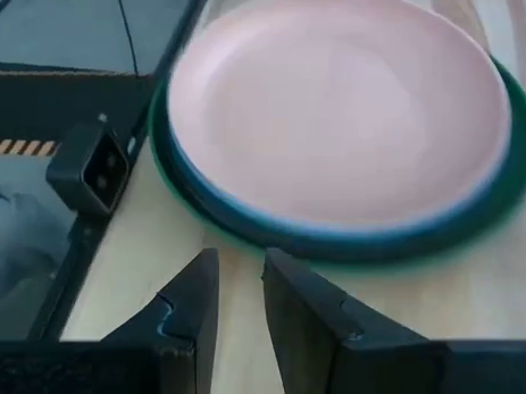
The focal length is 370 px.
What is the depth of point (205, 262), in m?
0.093
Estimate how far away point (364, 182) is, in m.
0.209
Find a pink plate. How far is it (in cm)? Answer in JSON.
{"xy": [339, 103], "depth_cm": 24.4}
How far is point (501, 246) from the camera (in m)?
0.222
